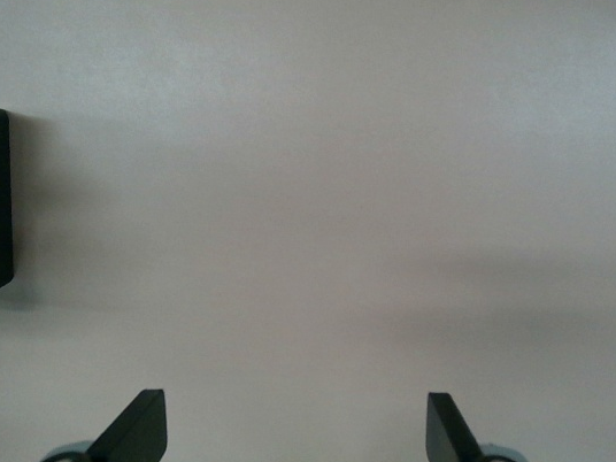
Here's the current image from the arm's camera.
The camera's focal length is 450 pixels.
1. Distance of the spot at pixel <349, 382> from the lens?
Estimated at 0.604 meters.
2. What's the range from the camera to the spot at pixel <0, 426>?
It's 0.630 meters away.
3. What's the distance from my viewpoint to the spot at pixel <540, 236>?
About 0.557 meters from the camera.
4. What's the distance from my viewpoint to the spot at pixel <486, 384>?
The camera is 0.598 meters from the spot at pixel <486, 384>.
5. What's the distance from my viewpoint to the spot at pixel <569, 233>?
The camera is 0.555 meters from the spot at pixel <569, 233>.
